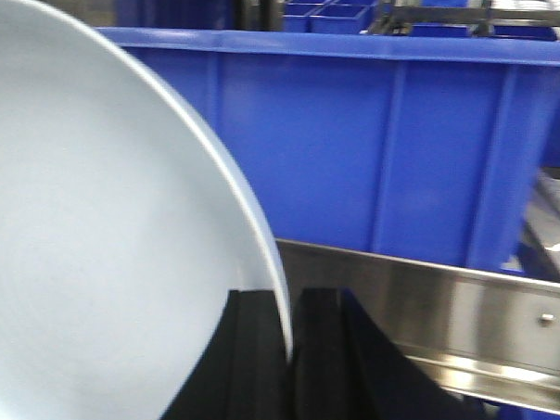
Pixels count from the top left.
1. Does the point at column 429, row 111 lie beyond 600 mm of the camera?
no
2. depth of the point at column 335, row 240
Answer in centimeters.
36.0 cm
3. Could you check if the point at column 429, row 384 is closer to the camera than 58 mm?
no
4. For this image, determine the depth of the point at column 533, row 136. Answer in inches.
11.8 in
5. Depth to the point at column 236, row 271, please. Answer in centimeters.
13.0 cm
